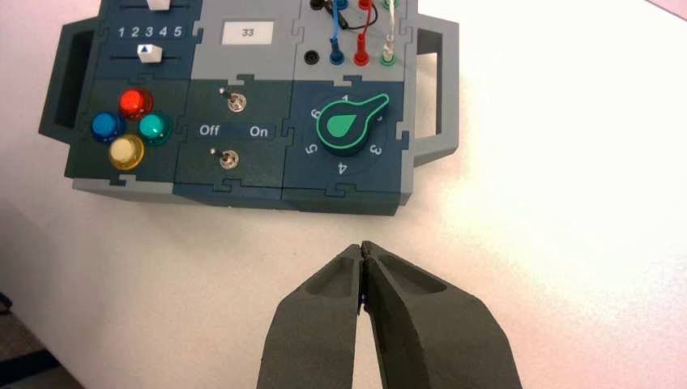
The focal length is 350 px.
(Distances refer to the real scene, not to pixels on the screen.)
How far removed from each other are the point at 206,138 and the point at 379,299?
25.7 cm

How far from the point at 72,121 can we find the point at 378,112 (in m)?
0.311

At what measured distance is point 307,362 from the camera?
0.228 feet

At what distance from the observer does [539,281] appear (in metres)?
0.347

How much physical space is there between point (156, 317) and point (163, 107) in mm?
227

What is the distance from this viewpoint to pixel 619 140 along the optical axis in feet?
1.198

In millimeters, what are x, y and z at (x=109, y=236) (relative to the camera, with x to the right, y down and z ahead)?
(-270, 51, 398)

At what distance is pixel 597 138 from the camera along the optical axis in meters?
0.368

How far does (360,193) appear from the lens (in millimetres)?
290

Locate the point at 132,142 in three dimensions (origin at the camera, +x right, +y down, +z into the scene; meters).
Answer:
(-0.191, -0.046, 0.312)

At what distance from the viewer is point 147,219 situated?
397 mm

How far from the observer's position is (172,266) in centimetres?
38.4

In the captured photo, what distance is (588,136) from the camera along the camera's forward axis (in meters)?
0.369

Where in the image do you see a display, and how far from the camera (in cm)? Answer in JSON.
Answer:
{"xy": [247, 33], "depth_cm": 32.8}

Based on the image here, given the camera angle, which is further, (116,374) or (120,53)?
(116,374)

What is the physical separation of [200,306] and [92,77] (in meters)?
0.258

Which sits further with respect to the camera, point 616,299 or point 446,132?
point 616,299

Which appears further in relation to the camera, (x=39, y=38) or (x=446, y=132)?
(x=39, y=38)
